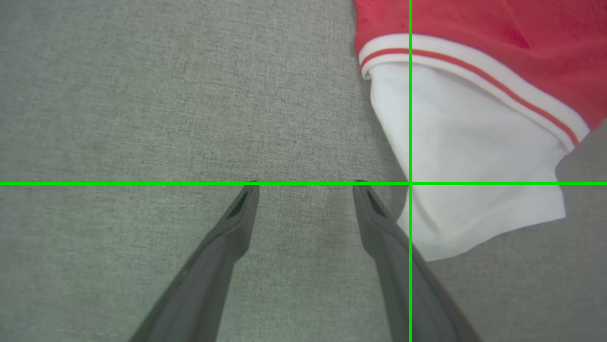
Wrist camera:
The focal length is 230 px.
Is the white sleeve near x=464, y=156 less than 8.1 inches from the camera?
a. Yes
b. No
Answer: a.
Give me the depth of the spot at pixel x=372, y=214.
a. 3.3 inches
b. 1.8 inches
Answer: a.
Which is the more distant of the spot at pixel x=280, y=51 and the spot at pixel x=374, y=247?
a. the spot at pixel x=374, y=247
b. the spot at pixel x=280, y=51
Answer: b.
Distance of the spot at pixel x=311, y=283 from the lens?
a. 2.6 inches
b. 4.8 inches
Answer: b.
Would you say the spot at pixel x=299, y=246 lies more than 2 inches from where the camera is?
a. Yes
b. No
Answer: a.
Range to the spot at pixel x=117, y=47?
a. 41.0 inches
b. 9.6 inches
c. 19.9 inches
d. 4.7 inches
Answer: d.
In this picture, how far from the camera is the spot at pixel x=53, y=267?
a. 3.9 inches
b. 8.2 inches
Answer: a.
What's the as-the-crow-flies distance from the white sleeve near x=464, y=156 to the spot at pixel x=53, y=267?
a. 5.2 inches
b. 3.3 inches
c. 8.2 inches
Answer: c.
